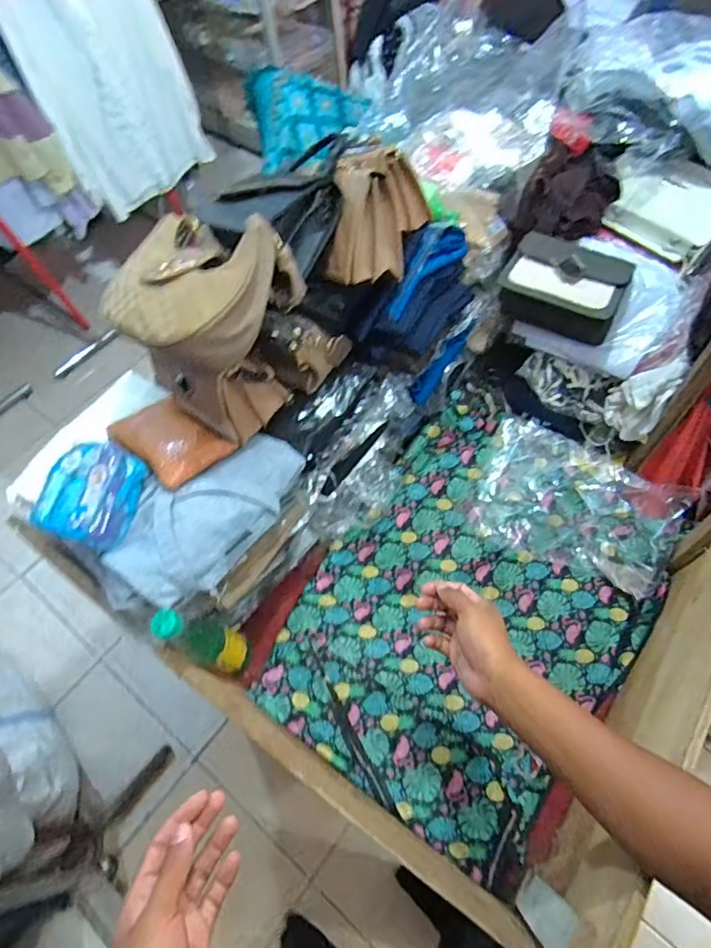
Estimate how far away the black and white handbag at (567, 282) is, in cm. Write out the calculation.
Endpoints: (503, 268), (619, 308)
True span ≈ 20.4 cm
Apparent span = √((619 - 503)² + (308 - 268)²) = 123 px
Focal length ≈ 510 px
Distance = focal length · true span / apparent span = 510 · 20.4 / 123 = 84.6 cm
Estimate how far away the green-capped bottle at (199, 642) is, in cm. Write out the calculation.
Endpoints: (155, 613), (246, 665)
True span ≈ 14.5 cm
Apparent span = √((246 - 155)² + (665 - 613)²) = 105 px
Distance = focal length · true span / apparent span = 510 · 14.5 / 105 = 70.4 cm
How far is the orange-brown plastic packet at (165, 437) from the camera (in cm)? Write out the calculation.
Endpoints: (108, 428), (238, 446)
True span ≈ 18.7 cm
Apparent span = √((238 - 108)² + (446 - 428)²) = 131 px
Distance = focal length · true span / apparent span = 510 · 18.7 / 131 = 72.8 cm
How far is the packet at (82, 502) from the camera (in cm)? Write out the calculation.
Endpoints: (114, 443), (66, 542)
True span ≈ 14.4 cm
Apparent span = √((114 - 66)² + (542 - 443)²) = 110 px
Distance = focal length · true span / apparent span = 510 · 14.4 / 110 = 66.8 cm
